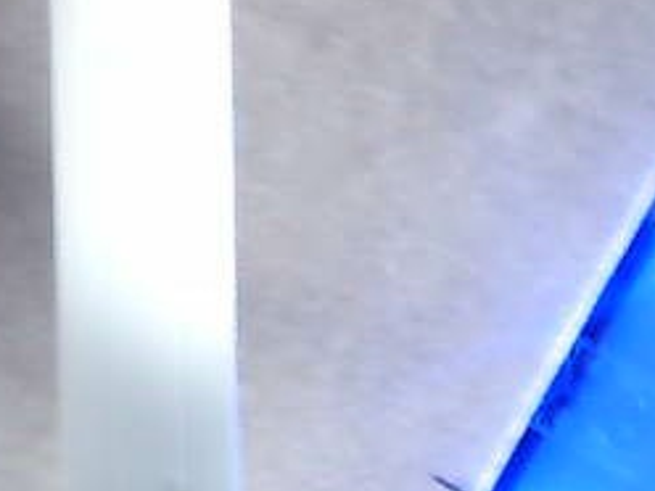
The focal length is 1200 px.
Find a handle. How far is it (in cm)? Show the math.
Location: (146, 260)
Edge pixels: (59, 365), (233, 363)
Size in pixels = √((233 - 59)² + (365 - 363)²) = 174 px
Physical size ≈ 1.7 cm
Distance = focal length × physical size / size in pixels = 1200 × 1.7 / 174 = 11.7 cm
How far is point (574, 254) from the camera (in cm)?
25.6
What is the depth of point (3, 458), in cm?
25.9
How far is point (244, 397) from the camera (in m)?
0.258
